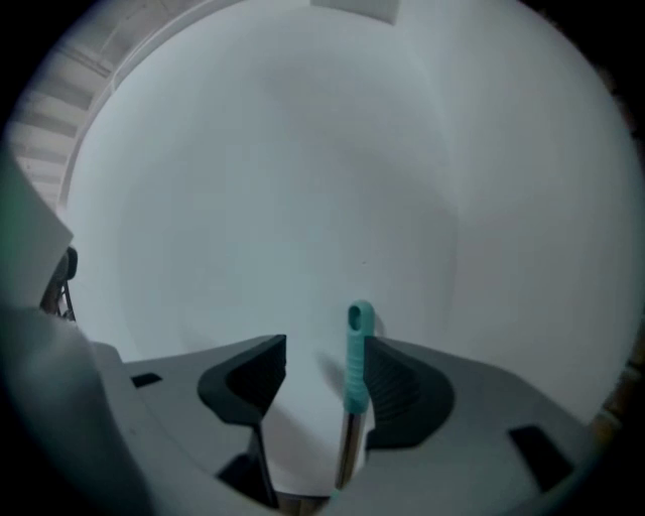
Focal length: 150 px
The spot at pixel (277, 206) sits 12.9 centimeters from the camera.
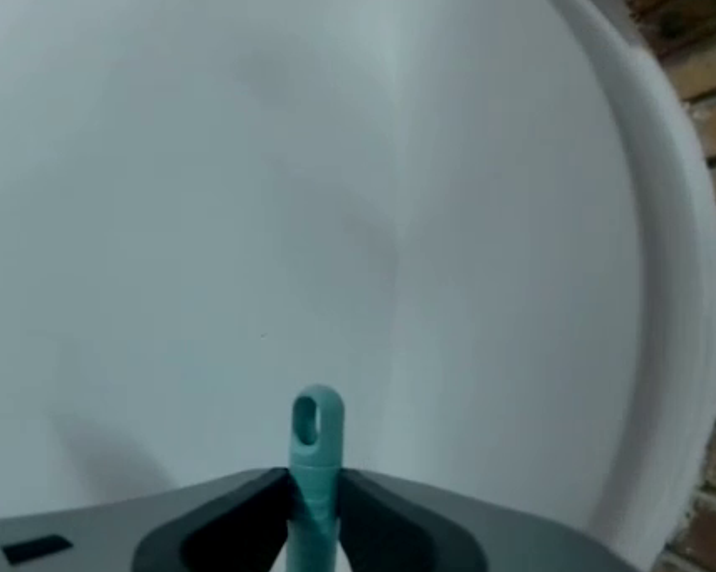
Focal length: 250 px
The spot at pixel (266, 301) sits 15.2 centimeters from the camera.
